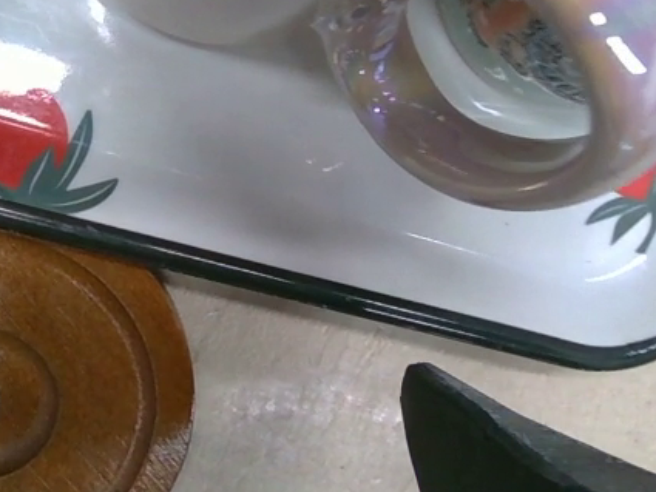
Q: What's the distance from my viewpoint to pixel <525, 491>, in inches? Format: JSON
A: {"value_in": 3.7}
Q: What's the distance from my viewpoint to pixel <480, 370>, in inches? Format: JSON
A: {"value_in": 8.0}
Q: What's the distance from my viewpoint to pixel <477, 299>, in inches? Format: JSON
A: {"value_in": 7.3}
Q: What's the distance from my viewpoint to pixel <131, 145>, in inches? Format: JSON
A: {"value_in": 6.3}
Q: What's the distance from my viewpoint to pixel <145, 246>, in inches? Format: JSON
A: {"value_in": 6.1}
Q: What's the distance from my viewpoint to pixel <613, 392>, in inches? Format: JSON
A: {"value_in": 8.5}
